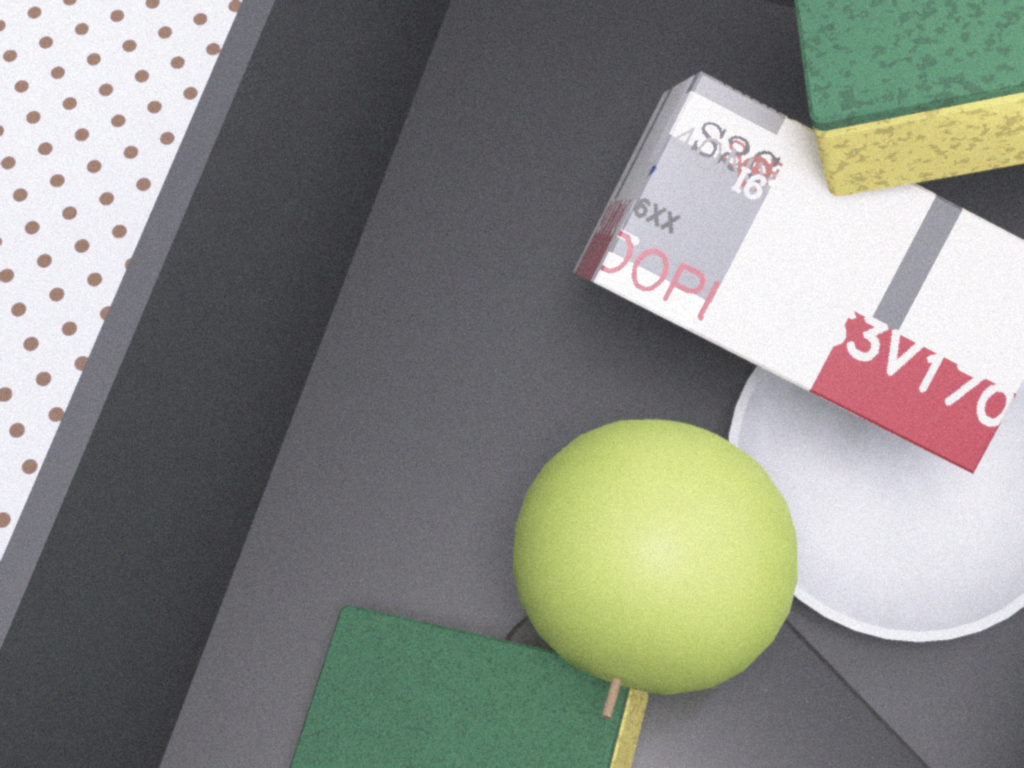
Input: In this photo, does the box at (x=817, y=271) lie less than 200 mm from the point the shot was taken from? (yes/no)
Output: No.
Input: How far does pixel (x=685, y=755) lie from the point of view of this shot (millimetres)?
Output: 461 mm.
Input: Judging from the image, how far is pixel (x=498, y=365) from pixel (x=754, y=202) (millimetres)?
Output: 136 mm.
